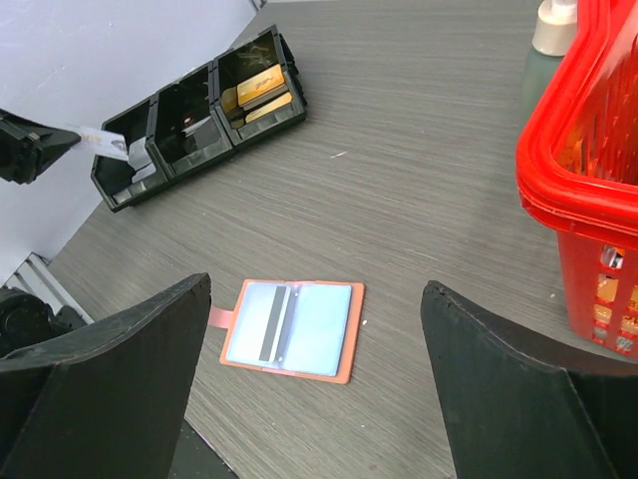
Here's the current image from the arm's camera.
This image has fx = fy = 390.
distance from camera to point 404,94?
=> roughly 532 mm
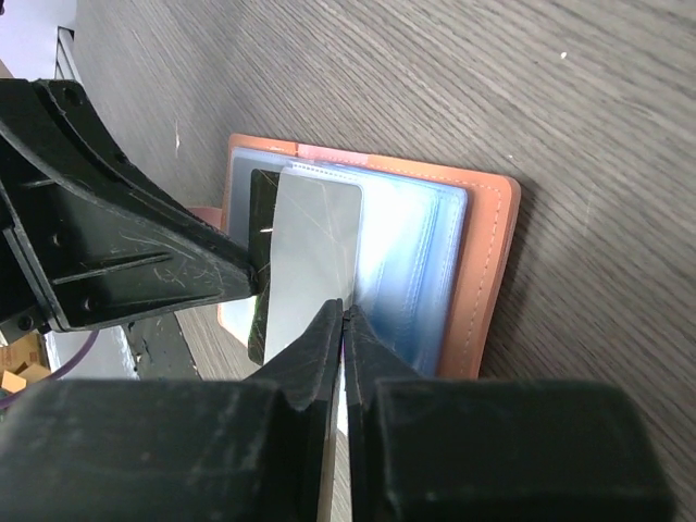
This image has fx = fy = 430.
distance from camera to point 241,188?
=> roughly 200 mm
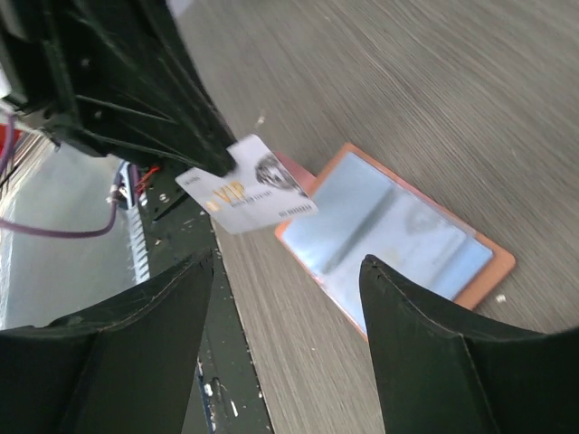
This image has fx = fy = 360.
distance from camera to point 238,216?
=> roughly 220 mm
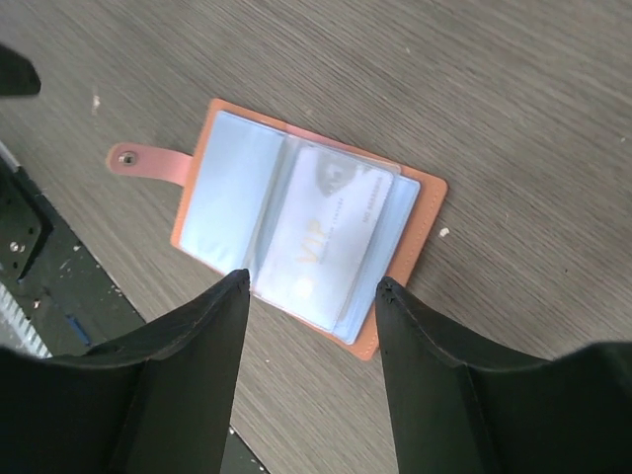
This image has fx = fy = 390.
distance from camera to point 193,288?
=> roughly 267 mm
